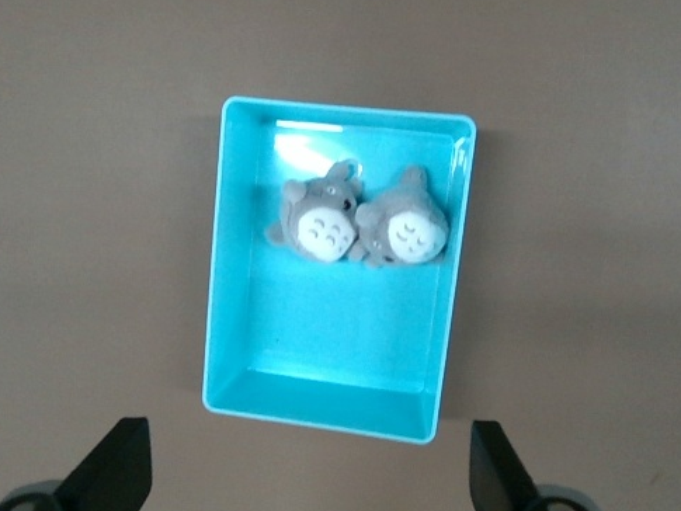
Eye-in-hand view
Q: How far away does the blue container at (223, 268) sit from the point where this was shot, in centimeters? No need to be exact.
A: 57
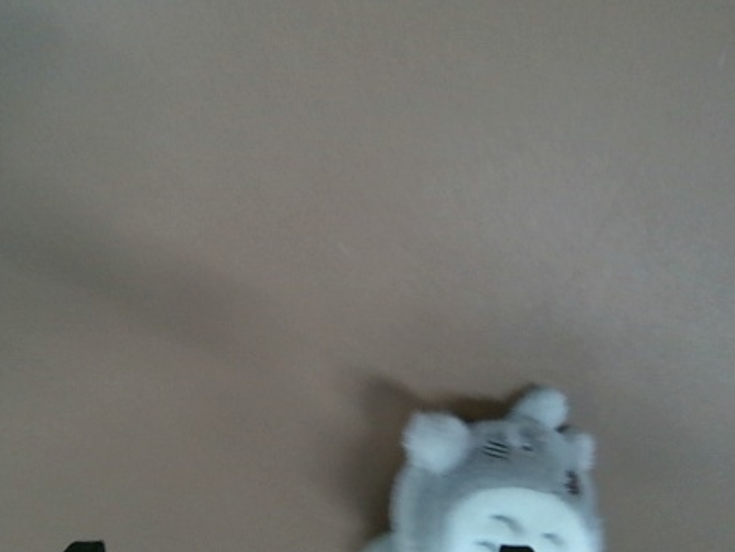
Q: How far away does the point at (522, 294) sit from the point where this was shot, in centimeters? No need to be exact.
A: 30
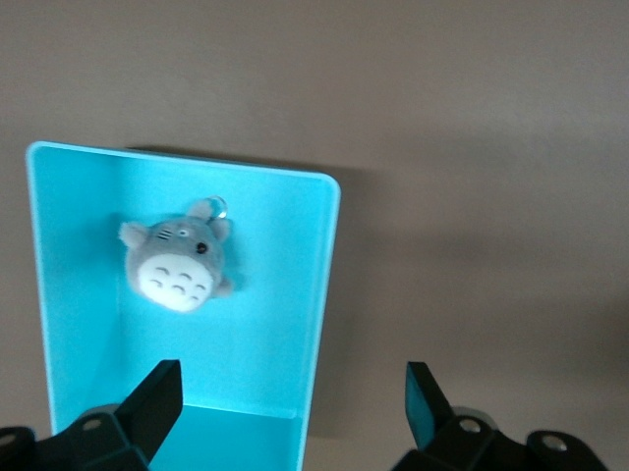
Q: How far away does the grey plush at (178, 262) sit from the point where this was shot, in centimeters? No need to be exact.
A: 34
